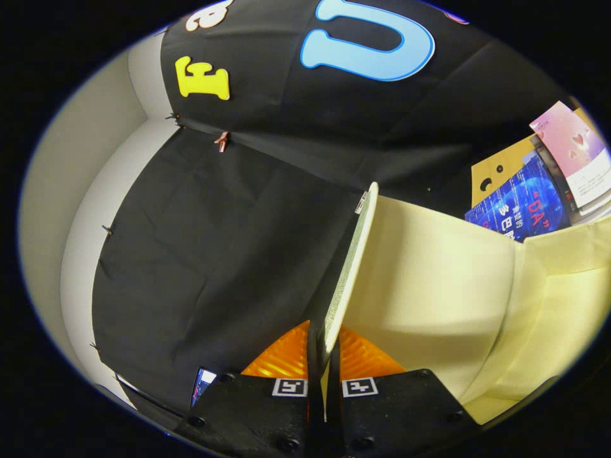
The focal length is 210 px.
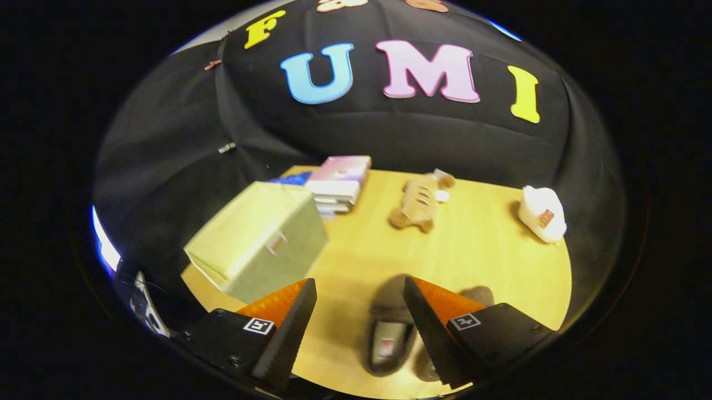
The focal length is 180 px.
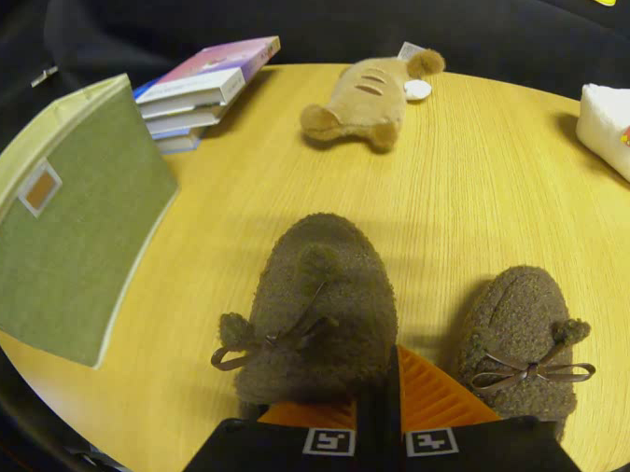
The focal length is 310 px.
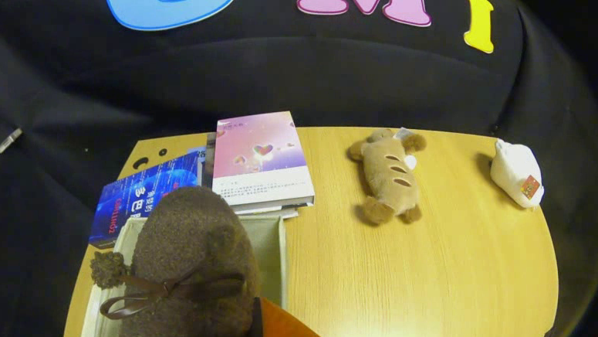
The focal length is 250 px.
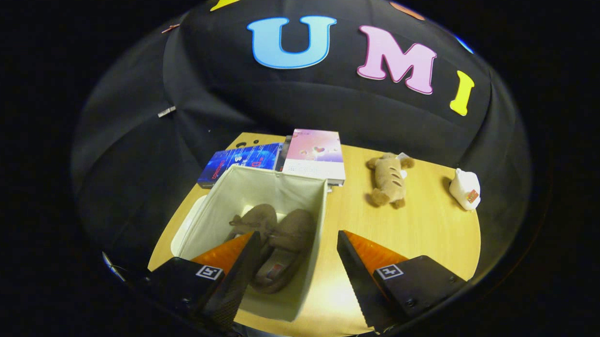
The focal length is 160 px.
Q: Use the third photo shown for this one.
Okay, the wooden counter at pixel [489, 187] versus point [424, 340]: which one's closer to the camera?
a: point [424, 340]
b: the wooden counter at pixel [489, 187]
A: a: point [424, 340]
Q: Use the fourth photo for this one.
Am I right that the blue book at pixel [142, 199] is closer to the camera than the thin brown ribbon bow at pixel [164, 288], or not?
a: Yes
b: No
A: b: No
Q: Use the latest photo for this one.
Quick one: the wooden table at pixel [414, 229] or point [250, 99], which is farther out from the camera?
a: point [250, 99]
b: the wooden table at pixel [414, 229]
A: a: point [250, 99]
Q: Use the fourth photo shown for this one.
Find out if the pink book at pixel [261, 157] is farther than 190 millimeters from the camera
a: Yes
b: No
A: a: Yes
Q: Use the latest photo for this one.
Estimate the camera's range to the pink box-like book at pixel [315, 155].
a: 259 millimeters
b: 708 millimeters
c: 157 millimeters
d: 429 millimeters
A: d: 429 millimeters
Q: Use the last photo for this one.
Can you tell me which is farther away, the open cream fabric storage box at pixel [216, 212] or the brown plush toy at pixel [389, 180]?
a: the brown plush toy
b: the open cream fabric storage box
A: a: the brown plush toy
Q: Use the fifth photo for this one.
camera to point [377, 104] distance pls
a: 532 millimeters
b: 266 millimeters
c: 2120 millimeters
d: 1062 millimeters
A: a: 532 millimeters
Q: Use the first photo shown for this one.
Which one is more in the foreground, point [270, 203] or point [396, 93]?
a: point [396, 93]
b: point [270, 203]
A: a: point [396, 93]
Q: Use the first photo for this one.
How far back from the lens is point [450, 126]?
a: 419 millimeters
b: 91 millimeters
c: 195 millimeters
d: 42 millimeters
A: a: 419 millimeters
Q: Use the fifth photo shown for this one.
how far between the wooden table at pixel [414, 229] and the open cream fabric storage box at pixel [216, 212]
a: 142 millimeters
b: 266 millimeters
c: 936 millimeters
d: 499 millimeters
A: d: 499 millimeters
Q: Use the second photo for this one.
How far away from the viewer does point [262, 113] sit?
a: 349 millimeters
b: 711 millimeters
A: b: 711 millimeters
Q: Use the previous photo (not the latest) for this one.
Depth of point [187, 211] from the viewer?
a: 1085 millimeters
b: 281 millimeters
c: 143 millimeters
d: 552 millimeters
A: c: 143 millimeters
